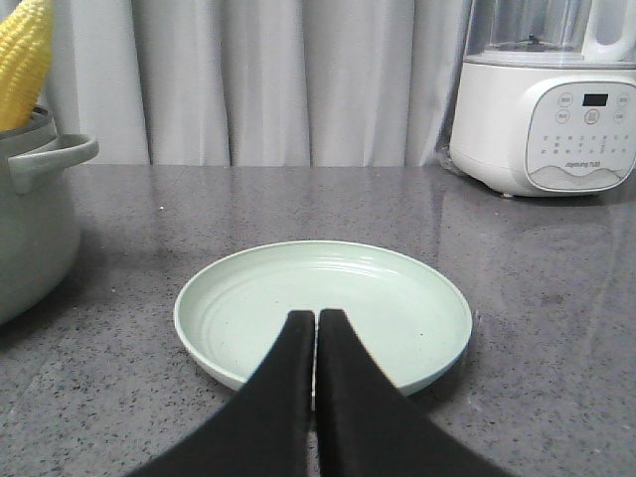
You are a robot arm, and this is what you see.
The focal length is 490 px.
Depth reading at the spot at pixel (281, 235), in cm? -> 52.6 centimeters.
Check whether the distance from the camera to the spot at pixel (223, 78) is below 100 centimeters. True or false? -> True.
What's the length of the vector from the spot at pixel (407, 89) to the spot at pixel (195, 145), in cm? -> 34.6 centimeters.
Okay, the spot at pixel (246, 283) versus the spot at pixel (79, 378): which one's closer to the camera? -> The spot at pixel (79, 378).
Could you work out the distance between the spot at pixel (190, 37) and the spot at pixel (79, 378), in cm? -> 55.9 centimeters.
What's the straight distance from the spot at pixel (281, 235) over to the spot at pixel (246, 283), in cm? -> 13.7 centimeters.
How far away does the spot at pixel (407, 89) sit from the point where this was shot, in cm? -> 77.4 centimeters.
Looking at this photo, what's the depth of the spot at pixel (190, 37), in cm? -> 72.6 centimeters.
